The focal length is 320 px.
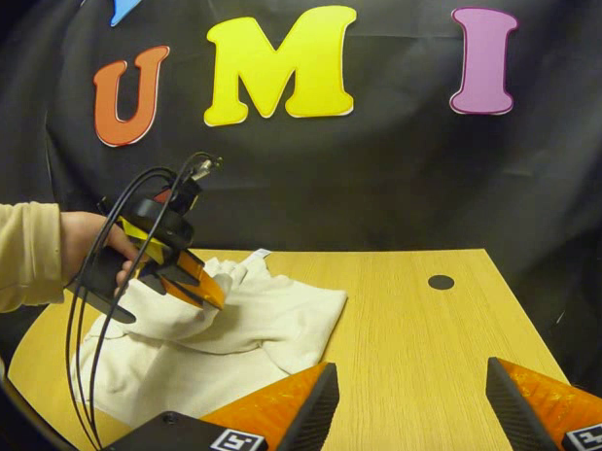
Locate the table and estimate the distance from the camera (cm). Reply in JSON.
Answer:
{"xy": [411, 335], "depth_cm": 45.8}

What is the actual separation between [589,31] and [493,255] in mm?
761

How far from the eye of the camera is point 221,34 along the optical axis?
62.7cm

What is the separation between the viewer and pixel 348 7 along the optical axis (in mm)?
548

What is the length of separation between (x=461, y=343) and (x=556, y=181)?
53.8 centimetres

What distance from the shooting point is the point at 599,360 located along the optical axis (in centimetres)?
48.0

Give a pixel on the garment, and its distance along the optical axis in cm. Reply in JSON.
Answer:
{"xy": [227, 343], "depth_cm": 46.9}

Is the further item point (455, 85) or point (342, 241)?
point (342, 241)

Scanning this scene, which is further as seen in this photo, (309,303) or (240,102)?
(240,102)

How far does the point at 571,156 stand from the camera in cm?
53.2

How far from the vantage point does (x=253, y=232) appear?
2.705 feet

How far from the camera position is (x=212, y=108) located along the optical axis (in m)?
0.705

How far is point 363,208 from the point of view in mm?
733

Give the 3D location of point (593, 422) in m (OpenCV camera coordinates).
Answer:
(0.085, 0.078, 0.047)

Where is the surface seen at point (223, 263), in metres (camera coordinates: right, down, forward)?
(-0.201, 0.105, 0.770)

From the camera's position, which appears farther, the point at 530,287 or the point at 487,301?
the point at 530,287

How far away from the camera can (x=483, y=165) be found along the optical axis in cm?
61.7

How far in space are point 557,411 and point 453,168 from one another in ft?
2.212

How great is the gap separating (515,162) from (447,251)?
12.21 inches
